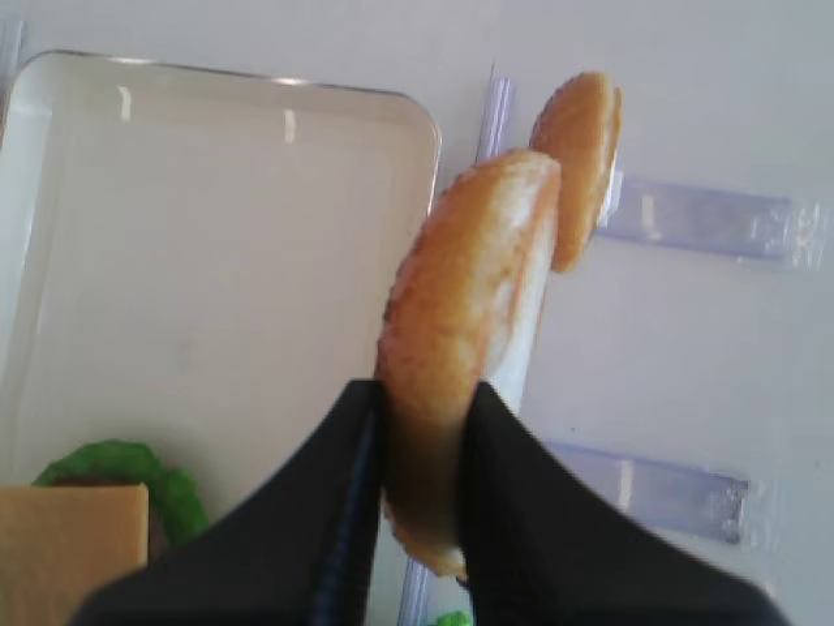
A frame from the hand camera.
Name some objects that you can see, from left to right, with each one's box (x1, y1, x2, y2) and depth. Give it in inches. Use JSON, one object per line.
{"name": "white tray", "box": [0, 53, 439, 516], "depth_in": 14.6}
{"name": "green lettuce", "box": [34, 440, 208, 546], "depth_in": 13.6}

